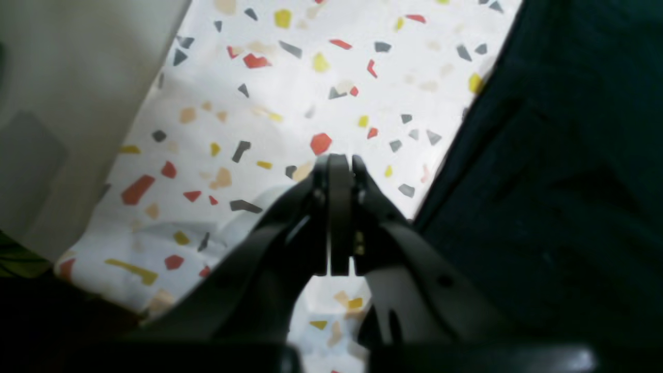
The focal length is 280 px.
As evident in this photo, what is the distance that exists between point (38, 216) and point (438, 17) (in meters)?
0.287

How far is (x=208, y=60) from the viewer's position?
0.176 metres

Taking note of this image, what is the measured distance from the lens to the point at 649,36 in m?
0.180

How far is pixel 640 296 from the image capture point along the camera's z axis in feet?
0.568

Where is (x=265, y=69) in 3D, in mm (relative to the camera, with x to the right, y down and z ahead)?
(-46, -77, 180)

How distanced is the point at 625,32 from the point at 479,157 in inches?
5.13

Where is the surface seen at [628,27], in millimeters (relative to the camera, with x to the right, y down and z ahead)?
(192, -107, 181)

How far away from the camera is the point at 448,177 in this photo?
178 mm

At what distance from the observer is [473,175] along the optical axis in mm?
177

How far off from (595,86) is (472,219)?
119 mm

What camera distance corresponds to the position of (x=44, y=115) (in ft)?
0.584

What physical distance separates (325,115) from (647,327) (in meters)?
0.243

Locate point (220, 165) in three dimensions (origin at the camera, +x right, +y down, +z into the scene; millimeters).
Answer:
(-73, -15, 177)

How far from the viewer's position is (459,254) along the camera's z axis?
0.176 metres

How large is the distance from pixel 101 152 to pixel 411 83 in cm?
20.2

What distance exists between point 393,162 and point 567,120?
115 mm

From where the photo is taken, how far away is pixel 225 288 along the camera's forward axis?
0.197 ft

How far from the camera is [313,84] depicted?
0.593 ft
